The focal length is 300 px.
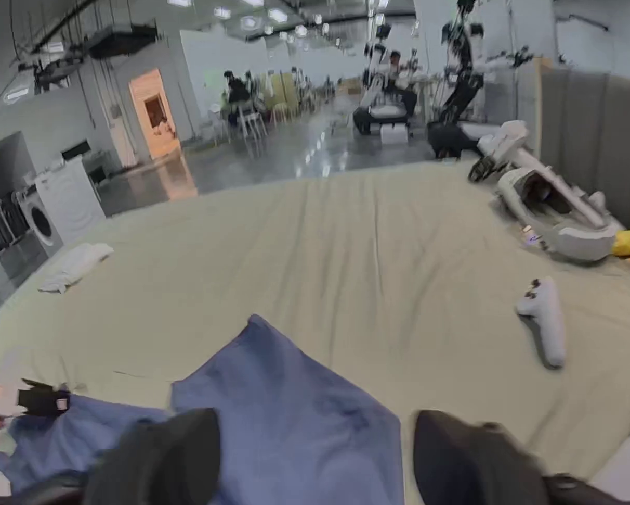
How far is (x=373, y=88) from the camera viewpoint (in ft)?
11.299

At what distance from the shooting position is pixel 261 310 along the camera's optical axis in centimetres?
43.7

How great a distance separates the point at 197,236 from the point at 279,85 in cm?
679.1

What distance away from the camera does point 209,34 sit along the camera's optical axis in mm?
5495

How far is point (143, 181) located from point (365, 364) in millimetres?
5452

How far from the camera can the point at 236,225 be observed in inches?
28.78

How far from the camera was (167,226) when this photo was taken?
2.786 ft

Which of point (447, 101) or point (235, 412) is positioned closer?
point (235, 412)

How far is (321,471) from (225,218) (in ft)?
2.250

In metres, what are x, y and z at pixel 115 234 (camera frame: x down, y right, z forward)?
(-0.086, -0.745, 0.945)

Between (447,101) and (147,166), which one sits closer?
(447,101)

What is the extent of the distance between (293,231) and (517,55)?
2.396 meters

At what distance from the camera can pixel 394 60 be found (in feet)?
10.576

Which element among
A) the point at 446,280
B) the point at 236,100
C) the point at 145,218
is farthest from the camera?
the point at 236,100

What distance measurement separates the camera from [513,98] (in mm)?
2546

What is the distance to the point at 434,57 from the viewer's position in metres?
4.458

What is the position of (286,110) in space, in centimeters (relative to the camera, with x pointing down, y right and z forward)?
(-333.3, -66.4, 645.3)

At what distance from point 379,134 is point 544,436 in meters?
3.792

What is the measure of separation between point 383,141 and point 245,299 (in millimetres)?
3224

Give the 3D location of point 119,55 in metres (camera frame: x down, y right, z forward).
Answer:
(-5.026, -4.821, 5.280)

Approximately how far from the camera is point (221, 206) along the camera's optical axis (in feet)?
2.909

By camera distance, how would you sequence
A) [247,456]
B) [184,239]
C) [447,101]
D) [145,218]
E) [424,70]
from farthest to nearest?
1. [424,70]
2. [447,101]
3. [145,218]
4. [184,239]
5. [247,456]

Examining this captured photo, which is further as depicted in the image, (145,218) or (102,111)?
(102,111)
